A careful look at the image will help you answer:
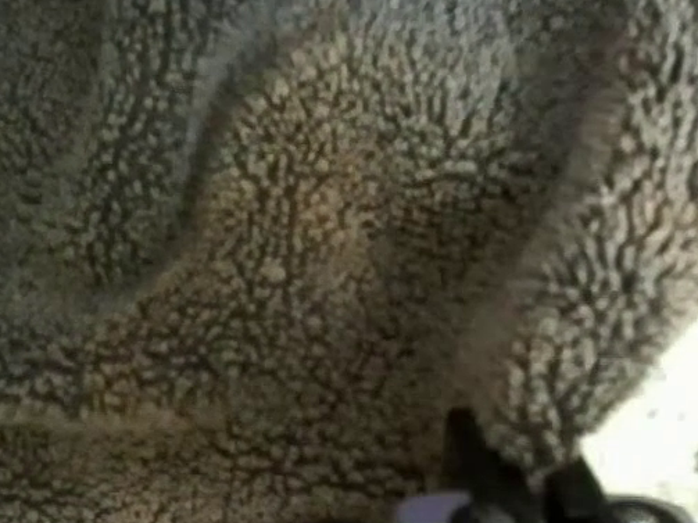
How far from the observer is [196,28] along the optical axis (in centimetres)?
17.1

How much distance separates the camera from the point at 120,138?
0.17 metres

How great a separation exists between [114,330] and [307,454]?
4.0 centimetres

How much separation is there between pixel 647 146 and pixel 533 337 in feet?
0.11

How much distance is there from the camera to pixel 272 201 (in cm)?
16.8

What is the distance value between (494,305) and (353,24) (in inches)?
2.01

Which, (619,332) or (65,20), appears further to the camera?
(65,20)

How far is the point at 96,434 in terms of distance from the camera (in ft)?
0.59

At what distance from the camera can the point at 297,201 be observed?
16.9 cm

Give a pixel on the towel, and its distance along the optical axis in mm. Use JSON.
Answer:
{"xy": [65, 214], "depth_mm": 178}

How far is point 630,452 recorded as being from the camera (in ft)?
0.85

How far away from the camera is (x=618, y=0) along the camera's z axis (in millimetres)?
162

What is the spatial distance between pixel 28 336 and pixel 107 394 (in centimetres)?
1.7

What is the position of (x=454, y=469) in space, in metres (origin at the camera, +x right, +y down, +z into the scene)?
(0.015, 0.031, 0.147)

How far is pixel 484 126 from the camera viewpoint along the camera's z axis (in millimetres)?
169

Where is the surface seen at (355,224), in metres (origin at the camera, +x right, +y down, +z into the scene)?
(0.001, -0.006, 0.172)

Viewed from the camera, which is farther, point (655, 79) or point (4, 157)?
point (4, 157)

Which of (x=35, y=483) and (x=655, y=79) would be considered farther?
(x=35, y=483)
